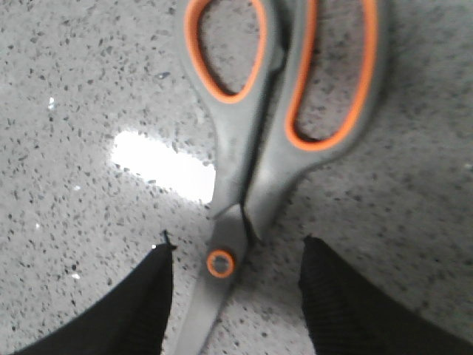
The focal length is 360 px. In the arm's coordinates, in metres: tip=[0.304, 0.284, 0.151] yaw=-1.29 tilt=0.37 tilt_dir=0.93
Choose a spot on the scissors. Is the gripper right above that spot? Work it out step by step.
Scissors: at (256, 171)
Spot straight below the gripper: (254, 248)
Error right in the image ≈ 0.002 m
Error up in the image ≈ 0.030 m
Image right, in the arm's axes = (cos(yaw), sin(yaw)) = (cos(-1.29), sin(-1.29)) = (0.277, -0.961)
Image up, in the arm's axes = (-sin(yaw), cos(yaw)) = (0.961, 0.277)
Move = error right × image right + error up × image up = 0.002 × (0.277, -0.961) + 0.030 × (0.961, 0.277) = (0.029, 0.006) m
New position = tip + move = (0.304, 0.284) + (0.029, 0.006) = (0.333, 0.290) m
Distance to move = √(0.029² + 0.006²) = 0.030 m
Lined up (within 0.02 m)? 0.030 ≥ 0.02, so no
